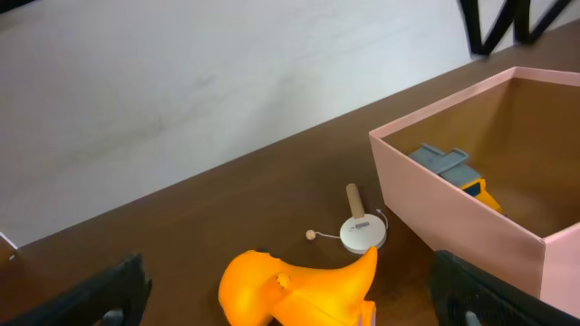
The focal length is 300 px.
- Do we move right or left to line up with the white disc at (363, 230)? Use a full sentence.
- Measured against the claw, the white disc at (363, 230) lies right.
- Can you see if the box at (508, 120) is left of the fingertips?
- no
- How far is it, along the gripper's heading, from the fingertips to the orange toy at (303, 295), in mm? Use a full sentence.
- Ignoring sideways offset, the orange toy at (303, 295) is ahead of the fingertips along the tool axis by 83 millimetres.
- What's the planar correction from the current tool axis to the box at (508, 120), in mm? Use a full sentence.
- To center the box at (508, 120) on the tool axis, the gripper moves 259 millimetres right and 35 millimetres down.
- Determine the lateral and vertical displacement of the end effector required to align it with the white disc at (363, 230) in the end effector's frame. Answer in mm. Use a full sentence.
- The alignment correction needed for the white disc at (363, 230) in the end effector's frame is 80 millimetres right and 137 millimetres down.
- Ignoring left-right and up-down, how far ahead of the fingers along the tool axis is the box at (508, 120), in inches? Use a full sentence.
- Moving straight along its axis, the tool tip reaches the level of the box at (508, 120) after 10.4 inches.
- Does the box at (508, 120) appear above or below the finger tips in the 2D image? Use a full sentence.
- The box at (508, 120) appears above the finger tips in the 2D image.
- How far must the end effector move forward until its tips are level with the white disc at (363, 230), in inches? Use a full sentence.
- The approach depth from the fingertips to the white disc at (363, 230) is about 7.4 inches.
